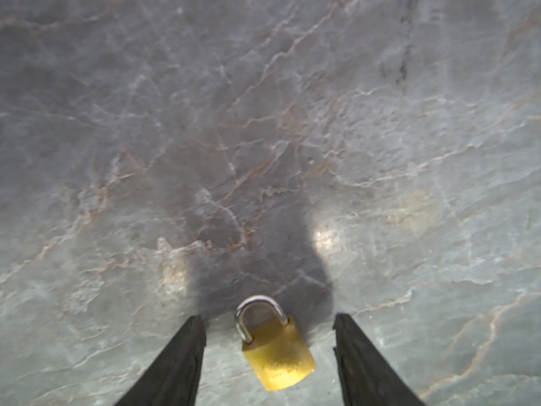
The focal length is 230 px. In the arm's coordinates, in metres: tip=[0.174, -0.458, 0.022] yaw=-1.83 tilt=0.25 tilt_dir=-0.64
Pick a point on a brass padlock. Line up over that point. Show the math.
Brass padlock: at (275, 347)
Spot straight below the gripper: (261, 317)
Gap right in the picture ≈ 0.005 m
Gap up in the picture ≈ -0.007 m
Picture right, in the arm's axes = (cos(yaw), sin(yaw)) = (cos(-1.83), sin(-1.83)) = (-0.256, -0.967)
Picture up, in the arm's axes = (-sin(yaw), cos(yaw)) = (0.967, -0.256)
Move = gap right × picture right + gap up × picture up = 0.005 × (-0.256, -0.967) + (-0.007) × (0.967, -0.256) = (-0.008, -0.003) m
Goal = tip + move = (0.174, -0.458) + (-0.008, -0.003) = (0.166, -0.461) m
Distance to move = √((-0.008)² + (-0.003)²) = 0.009 m
Lined up to begin with (within 0.02 m)? 0.009 < 0.02, so yes
